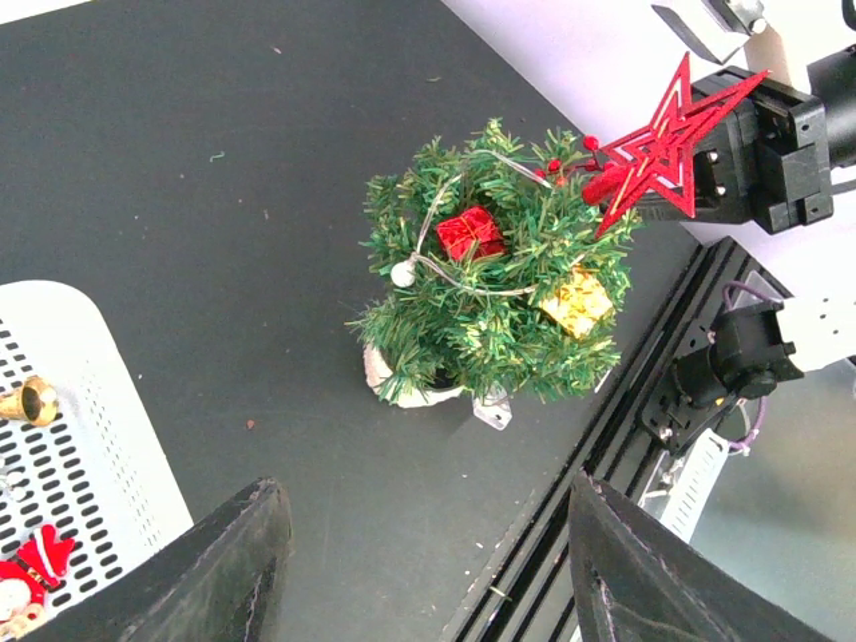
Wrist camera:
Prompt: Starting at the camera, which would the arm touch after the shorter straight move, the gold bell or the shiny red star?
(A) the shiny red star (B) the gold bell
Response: (A)

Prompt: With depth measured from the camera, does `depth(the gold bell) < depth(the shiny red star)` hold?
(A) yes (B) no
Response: (B)

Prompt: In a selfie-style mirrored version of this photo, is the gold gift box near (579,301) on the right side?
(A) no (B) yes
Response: (A)

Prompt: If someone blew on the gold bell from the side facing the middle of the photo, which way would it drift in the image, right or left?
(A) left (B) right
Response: (A)

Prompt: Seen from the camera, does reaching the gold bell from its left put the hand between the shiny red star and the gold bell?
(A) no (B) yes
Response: (A)

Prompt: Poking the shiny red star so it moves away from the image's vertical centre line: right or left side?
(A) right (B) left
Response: (B)

